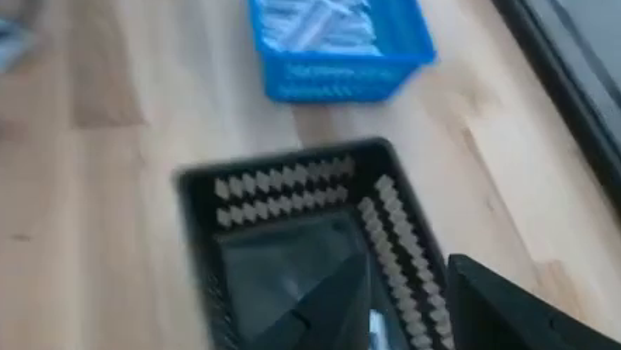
Query: Tell me the distance between the surface at x=416, y=58 and the black basket seen at x=295, y=241. (Unit: cm) Leave out the unit.
Result: 13.5
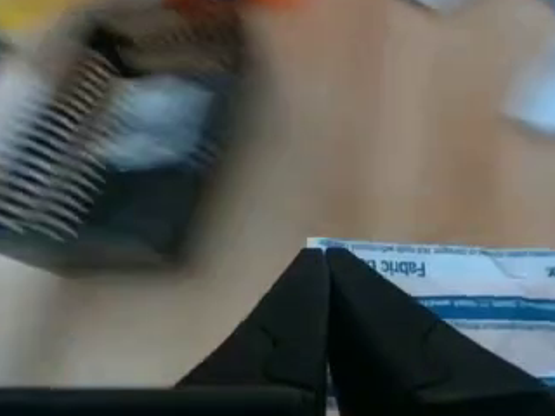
Query: Tell me the distance between the surface at x=134, y=96 and the narrow bandage strip seen at x=507, y=309. (Unit: cm) Leave out the unit.
Result: 23.3
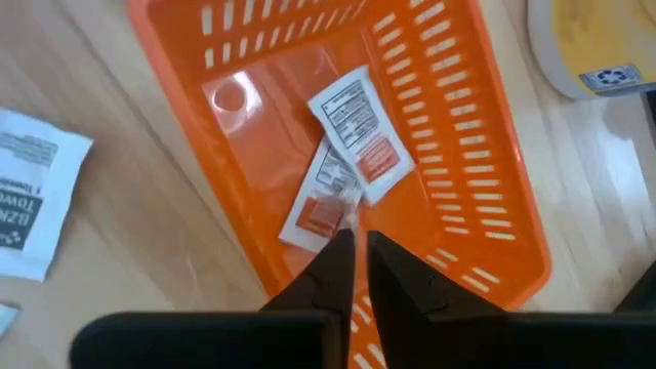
Query: Tell me the distance between the surface at x=299, y=233 and the orange basket seen at x=431, y=153. (Unit: cm) Leave out the unit.
Result: 7.7
